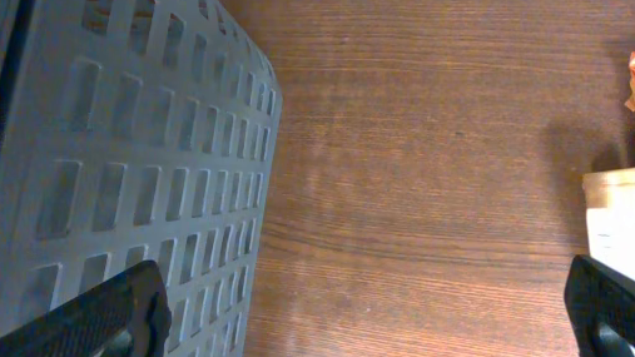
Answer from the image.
Along where the gripper points, the separation between its tips and the grey slotted basket @ (132,162) is eight centimetres.
The sideways correction needed to align the end effector with the grey slotted basket @ (132,162) is ten centimetres left.
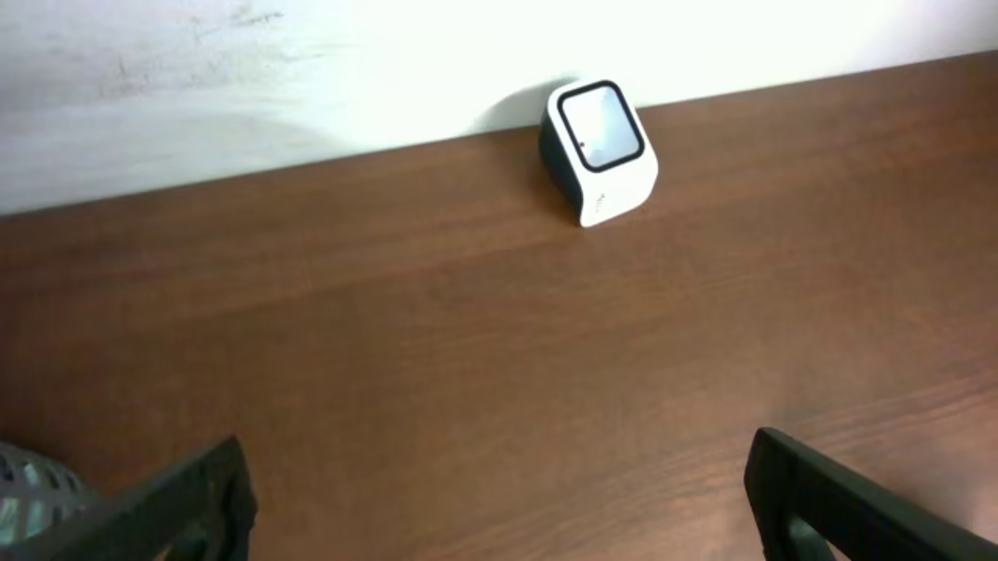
Along where the gripper points, the separation between its tips and the grey plastic lattice basket @ (42,491) is sixteen centimetres.
The sideways correction needed to align the end effector with the grey plastic lattice basket @ (42,491) is twenty-nine centimetres left.
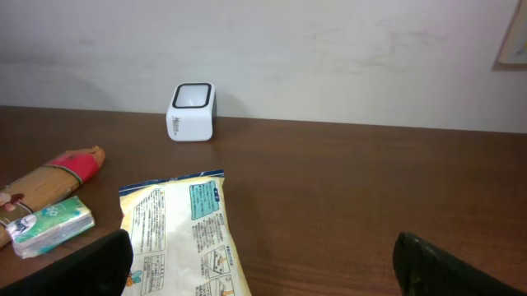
Along where the gripper points, the separation between its tips and the snack bag @ (185,264) is eleven centimetres.
The sideways correction needed to align the end effector with the packet @ (37,231) is twenty-five centimetres left.
